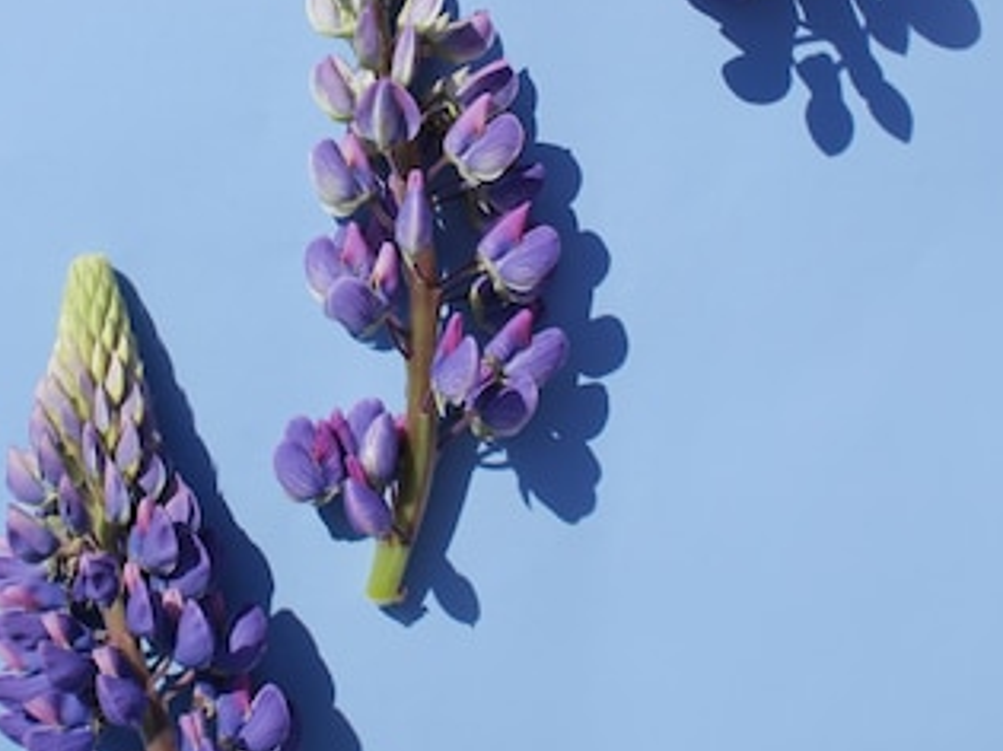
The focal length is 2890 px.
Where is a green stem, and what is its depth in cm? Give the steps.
Location: (412, 437)
Endpoints: (393, 603), (434, 256)
Size in the image = √((434 − 393)² + (603 − 256)²) = 349 px
True size ≈ 6.2 cm
Depth = focal length × true size ÷ size in the image = 2890 × 6.2 ÷ 349 = 51.3 cm
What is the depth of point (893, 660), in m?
0.525
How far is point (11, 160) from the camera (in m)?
0.544
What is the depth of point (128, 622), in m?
0.500
